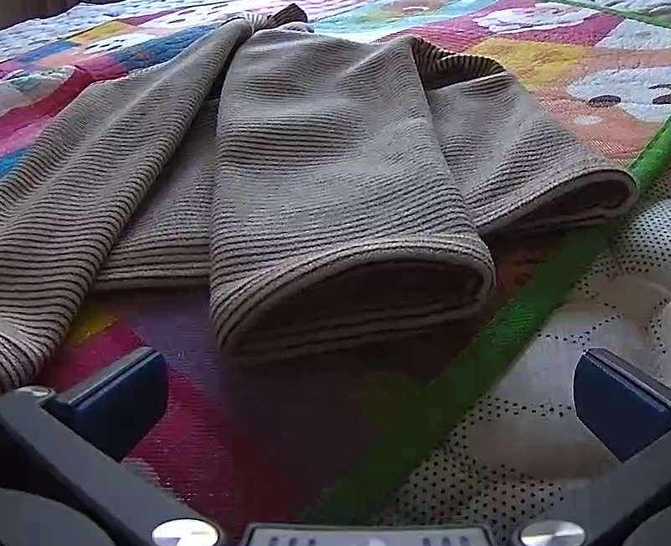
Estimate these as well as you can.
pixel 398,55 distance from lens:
0.365 meters.
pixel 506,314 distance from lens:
0.203 meters.
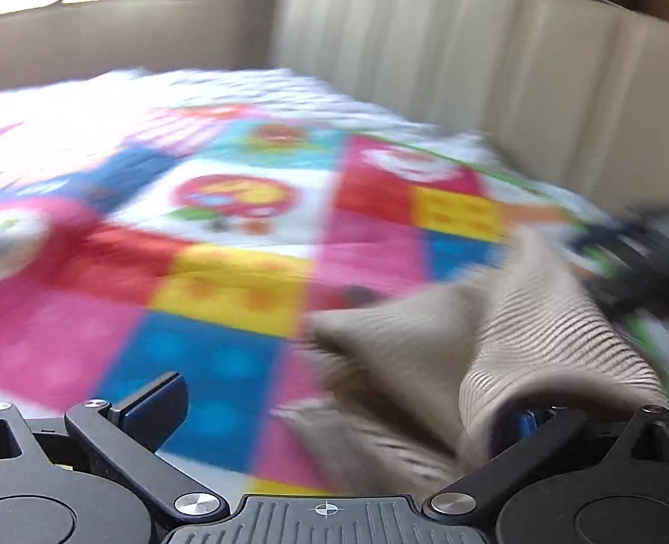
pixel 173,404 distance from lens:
0.115 meters.
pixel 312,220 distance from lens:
0.410 meters.
